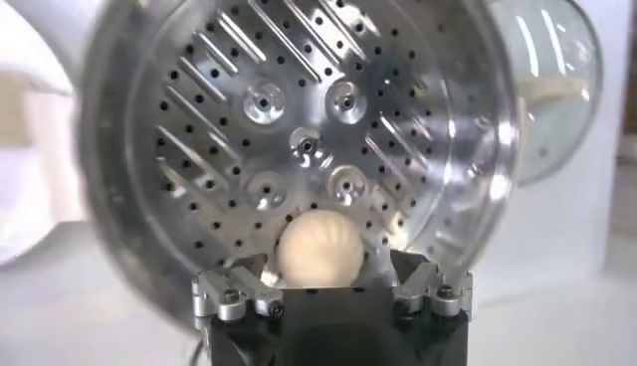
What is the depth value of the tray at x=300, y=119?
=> Around 27.8 centimeters.
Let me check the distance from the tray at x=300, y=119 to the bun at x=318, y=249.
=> Around 10.9 centimeters.
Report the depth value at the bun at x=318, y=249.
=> Around 27.1 centimeters.
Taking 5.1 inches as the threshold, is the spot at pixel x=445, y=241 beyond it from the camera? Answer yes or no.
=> Yes.
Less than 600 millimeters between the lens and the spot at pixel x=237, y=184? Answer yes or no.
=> Yes.
